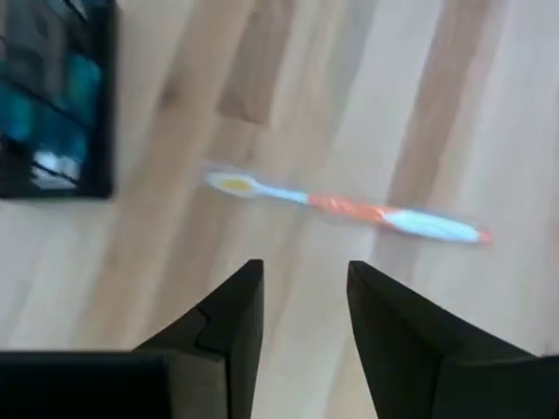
The camera is separated from the spot at (129, 204) by 0.263 meters.
Between the spot at (101, 189) and the spot at (71, 171), the distance is 0.021 meters.
The camera is separated from the spot at (71, 171) by 0.242 meters.
From the viewpoint of this photo, the spot at (339, 286) is 0.247 meters away.
The distance of the spot at (339, 286) from the spot at (129, 204) is about 0.155 meters.
In camera coordinates, the spot at (418, 200) has a depth of 0.251 meters.
